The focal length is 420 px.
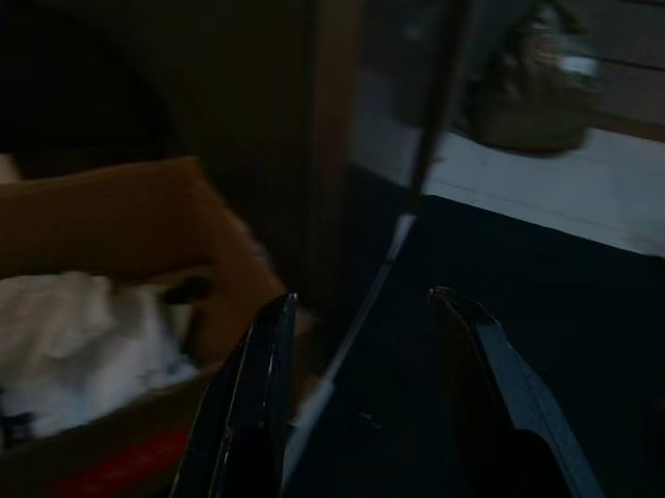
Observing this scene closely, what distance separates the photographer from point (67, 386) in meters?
0.403

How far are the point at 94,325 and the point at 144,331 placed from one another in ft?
0.176

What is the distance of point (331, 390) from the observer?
2.812 feet

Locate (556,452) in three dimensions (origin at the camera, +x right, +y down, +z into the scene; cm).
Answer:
(3.4, 3.1, 6.3)

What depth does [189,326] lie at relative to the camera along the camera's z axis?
21.84 inches

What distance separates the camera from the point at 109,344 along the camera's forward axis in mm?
440

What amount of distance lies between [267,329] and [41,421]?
414mm

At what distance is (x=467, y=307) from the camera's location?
9.3cm

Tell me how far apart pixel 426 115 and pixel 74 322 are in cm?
87.1

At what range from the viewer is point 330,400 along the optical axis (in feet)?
2.745

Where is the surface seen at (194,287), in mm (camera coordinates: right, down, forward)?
(-198, 63, 604)

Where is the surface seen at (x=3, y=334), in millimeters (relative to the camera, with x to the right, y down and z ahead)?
(-317, 88, 405)

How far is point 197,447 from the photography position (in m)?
0.066

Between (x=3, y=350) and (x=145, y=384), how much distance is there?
0.133 meters

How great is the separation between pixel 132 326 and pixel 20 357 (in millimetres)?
102

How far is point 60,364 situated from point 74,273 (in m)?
0.102

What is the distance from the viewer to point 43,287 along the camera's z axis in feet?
1.417

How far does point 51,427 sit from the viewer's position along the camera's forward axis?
0.381 meters
